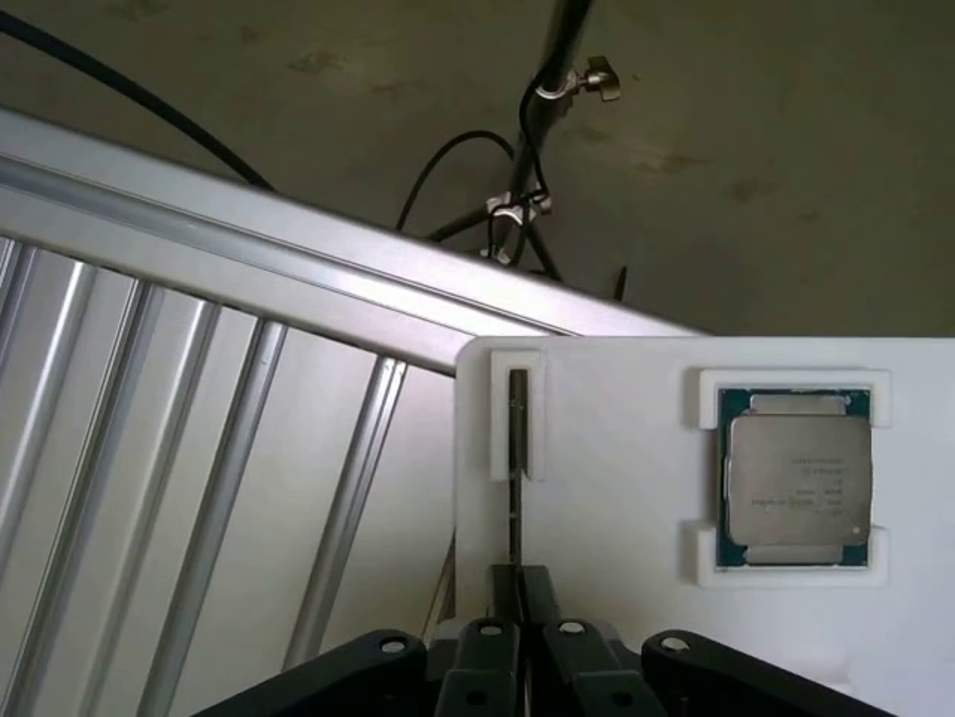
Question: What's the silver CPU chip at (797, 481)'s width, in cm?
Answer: 4.2

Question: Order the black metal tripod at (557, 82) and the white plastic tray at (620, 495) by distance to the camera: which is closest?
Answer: white plastic tray

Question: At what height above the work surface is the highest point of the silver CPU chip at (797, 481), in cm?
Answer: 2.4

